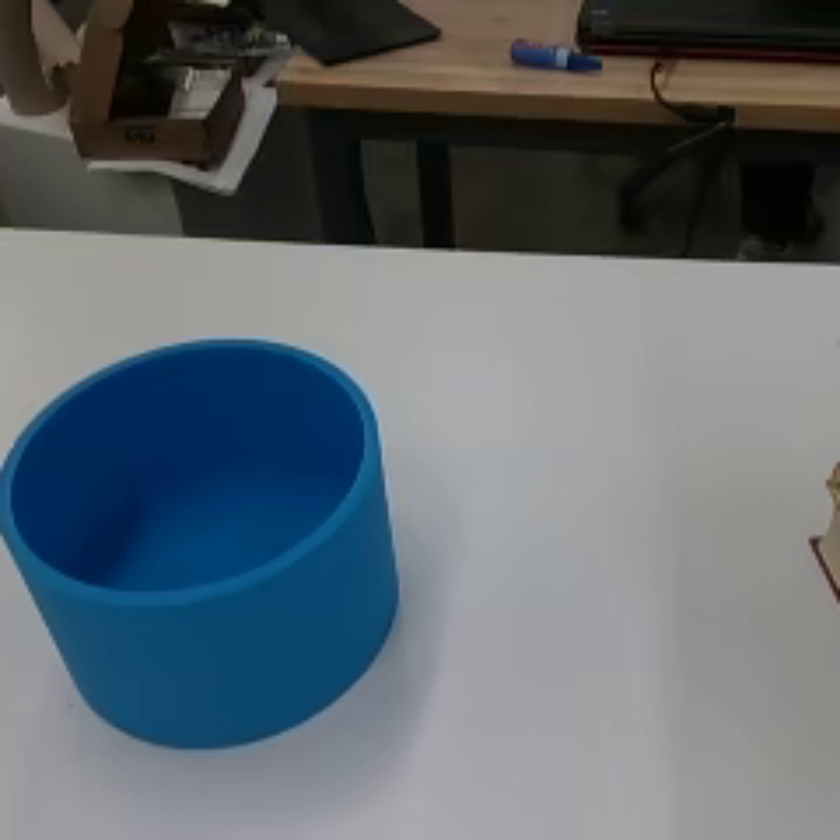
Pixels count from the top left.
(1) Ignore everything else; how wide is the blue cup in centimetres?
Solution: about 14.7 cm
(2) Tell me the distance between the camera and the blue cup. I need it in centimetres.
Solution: about 57.0 cm
